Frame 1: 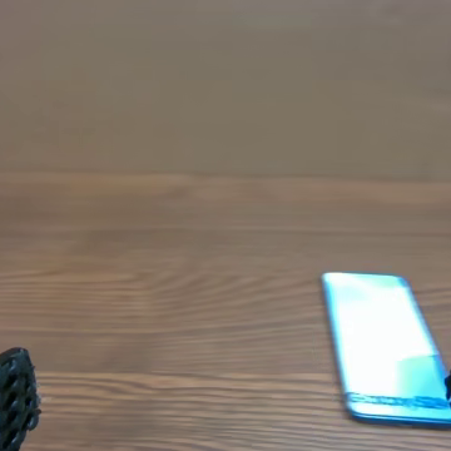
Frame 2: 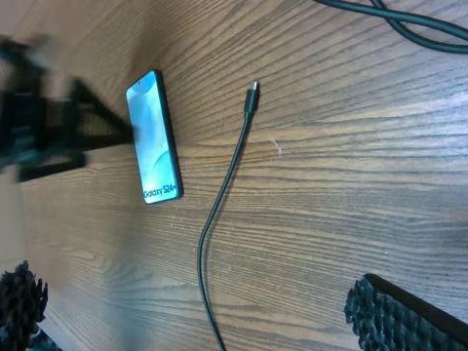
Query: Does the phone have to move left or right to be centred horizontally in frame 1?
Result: Left
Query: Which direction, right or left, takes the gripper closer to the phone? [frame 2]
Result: Left
